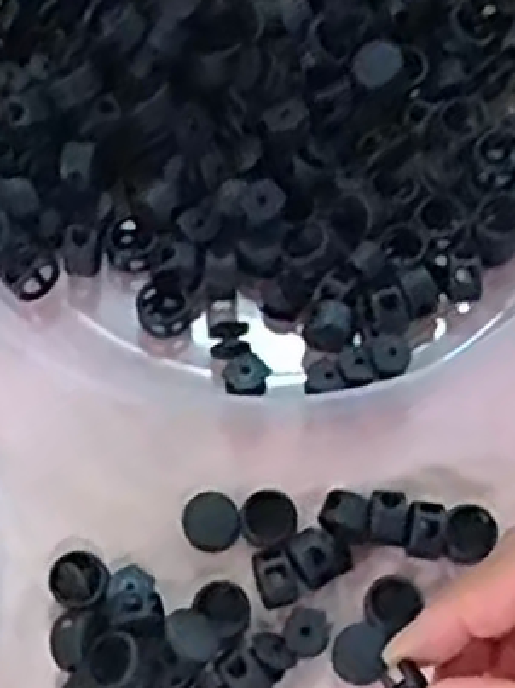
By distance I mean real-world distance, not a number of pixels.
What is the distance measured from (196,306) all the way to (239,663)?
0.118 meters

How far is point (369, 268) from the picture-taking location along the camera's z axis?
36.7cm

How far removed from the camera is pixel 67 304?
1.255ft

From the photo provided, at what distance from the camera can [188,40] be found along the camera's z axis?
0.389 metres

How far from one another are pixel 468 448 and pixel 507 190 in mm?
84

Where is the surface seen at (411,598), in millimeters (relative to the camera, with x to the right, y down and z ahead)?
(46, 75, 337)

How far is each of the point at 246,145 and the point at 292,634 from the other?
0.517 feet

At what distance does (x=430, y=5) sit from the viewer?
1.311 feet

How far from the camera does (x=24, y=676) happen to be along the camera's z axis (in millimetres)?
332

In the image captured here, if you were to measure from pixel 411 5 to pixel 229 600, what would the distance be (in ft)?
0.679

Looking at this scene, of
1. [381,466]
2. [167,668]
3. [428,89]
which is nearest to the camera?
[167,668]

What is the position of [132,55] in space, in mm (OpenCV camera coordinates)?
(-40, -93, 390)

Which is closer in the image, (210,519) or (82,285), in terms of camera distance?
(210,519)

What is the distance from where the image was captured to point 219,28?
0.388 metres

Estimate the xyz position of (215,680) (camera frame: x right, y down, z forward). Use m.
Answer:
(-0.012, 0.095, 0.325)

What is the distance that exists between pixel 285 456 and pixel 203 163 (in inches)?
3.94

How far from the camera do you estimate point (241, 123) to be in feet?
1.261

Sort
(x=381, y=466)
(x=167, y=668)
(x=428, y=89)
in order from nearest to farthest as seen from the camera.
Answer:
(x=167, y=668) → (x=381, y=466) → (x=428, y=89)

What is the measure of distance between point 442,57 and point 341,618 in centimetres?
19.2

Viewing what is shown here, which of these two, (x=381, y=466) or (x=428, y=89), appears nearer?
(x=381, y=466)

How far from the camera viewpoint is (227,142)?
38.6 cm

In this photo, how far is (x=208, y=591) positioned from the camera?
1.104 feet

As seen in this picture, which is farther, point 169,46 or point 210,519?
point 169,46
